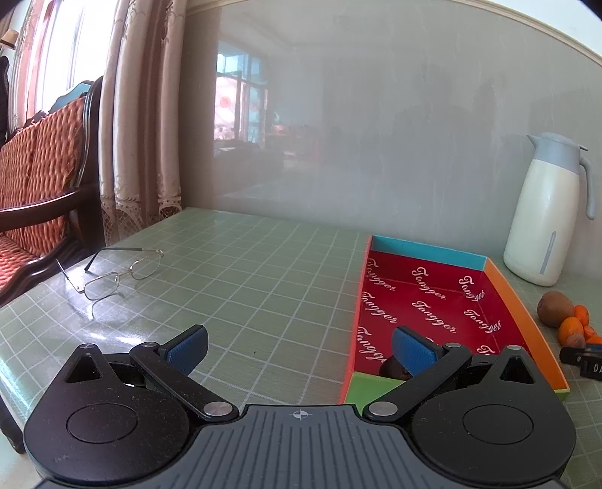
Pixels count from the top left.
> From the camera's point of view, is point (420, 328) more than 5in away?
Yes
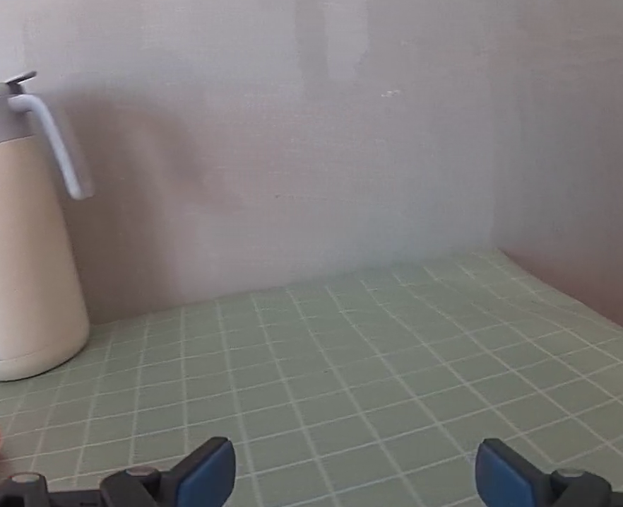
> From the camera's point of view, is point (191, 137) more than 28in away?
No
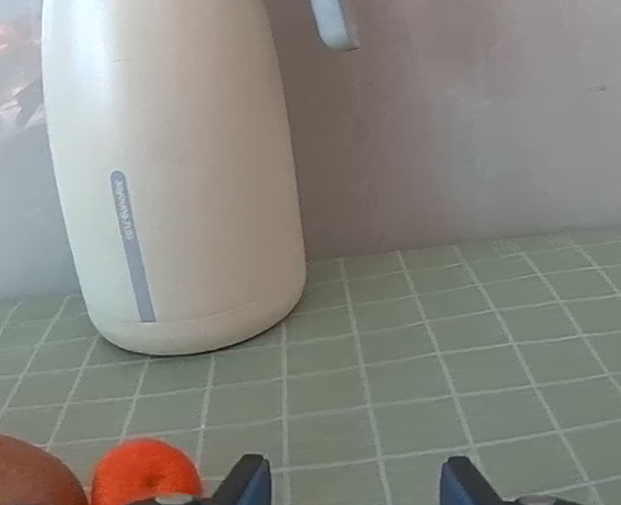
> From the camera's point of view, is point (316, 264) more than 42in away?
No
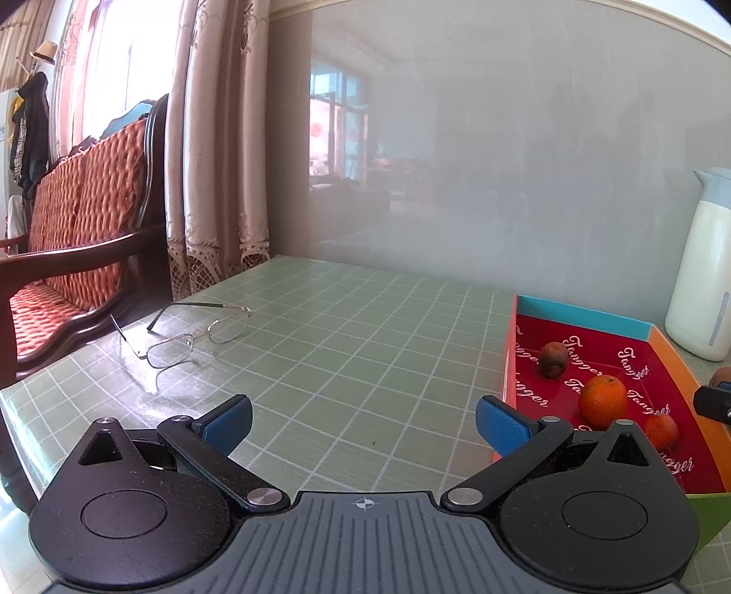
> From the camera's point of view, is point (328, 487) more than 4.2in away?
Yes
